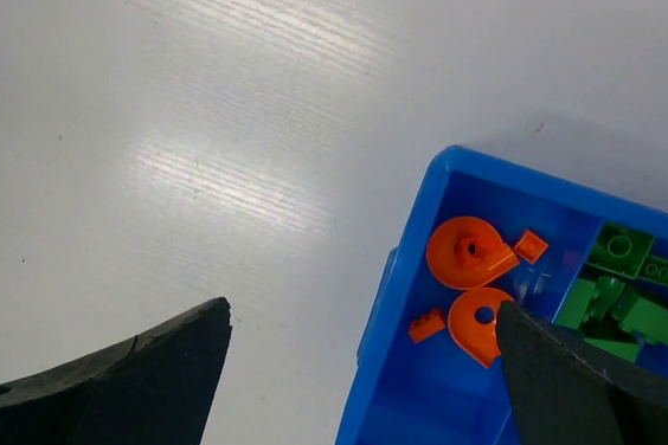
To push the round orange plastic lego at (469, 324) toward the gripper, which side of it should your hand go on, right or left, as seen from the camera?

right

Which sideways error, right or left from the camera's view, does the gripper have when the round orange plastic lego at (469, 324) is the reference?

left

